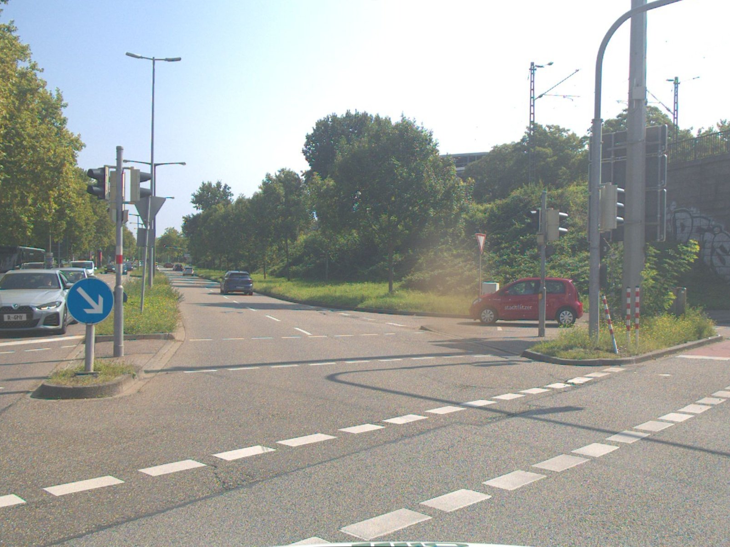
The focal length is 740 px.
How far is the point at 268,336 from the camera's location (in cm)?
1754

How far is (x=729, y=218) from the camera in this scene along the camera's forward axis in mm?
32086

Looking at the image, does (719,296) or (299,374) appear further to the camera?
(719,296)

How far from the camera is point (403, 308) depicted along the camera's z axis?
29270 millimetres

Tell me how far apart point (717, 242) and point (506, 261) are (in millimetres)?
9311

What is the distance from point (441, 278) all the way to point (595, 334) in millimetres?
21950

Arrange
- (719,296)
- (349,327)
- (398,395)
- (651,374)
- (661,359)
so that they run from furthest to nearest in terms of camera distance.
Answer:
(719,296)
(349,327)
(661,359)
(651,374)
(398,395)

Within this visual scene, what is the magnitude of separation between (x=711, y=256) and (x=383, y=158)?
15.5m

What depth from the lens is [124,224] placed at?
1293cm

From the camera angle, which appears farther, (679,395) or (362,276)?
(362,276)

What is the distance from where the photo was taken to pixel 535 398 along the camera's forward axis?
364 inches

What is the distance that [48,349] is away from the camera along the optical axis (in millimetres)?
14320

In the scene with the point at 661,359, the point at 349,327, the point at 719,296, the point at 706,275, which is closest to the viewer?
the point at 661,359

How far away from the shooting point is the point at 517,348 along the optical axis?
15.4 m

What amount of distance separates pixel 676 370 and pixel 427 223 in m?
23.2

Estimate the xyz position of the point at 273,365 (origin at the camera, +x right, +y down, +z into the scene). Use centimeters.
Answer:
(-152, 146, 1227)

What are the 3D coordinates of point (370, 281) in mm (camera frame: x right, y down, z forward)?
(356, 491, 44556)

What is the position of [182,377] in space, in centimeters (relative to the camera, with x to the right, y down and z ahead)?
(-266, 144, 1075)

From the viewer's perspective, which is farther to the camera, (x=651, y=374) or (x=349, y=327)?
(x=349, y=327)

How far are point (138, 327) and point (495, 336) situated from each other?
27.6ft

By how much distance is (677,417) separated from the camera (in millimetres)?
8068

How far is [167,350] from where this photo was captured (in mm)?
14241

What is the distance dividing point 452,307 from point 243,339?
42.5 feet
